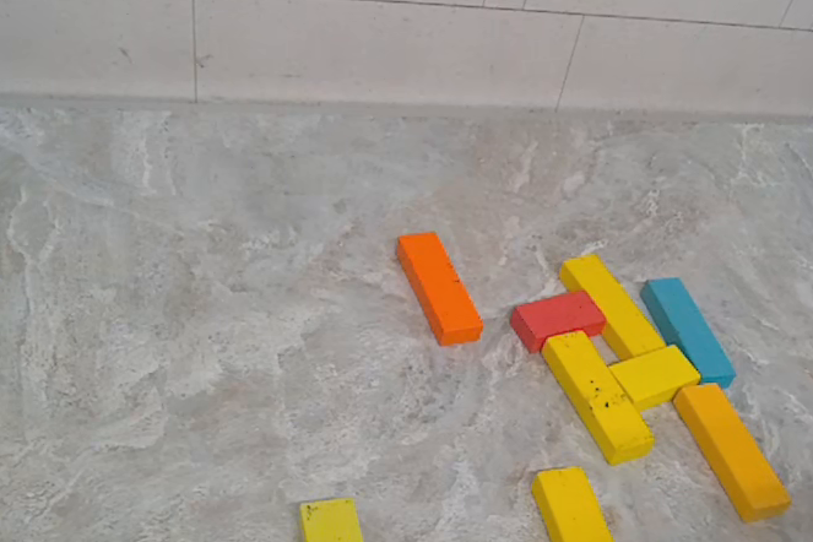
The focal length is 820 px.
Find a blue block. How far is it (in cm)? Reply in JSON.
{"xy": [675, 315], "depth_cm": 57.0}
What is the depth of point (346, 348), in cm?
49.4
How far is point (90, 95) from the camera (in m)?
0.609
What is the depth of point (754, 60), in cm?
77.1
